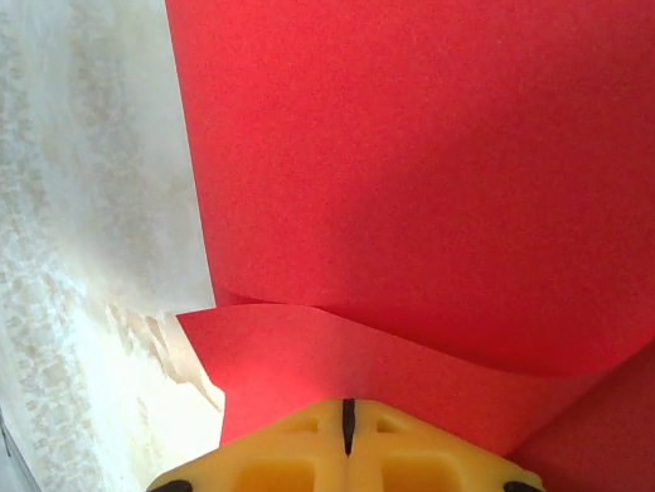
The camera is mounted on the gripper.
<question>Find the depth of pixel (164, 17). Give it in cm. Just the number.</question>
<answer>11.7</answer>
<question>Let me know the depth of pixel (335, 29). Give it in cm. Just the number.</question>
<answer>7.8</answer>
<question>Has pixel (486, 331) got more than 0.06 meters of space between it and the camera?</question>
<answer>yes</answer>
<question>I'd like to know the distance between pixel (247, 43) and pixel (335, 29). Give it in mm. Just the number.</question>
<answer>24</answer>
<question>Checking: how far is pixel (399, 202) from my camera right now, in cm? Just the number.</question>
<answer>7.8</answer>
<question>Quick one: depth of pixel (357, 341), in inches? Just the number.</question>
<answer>3.6</answer>
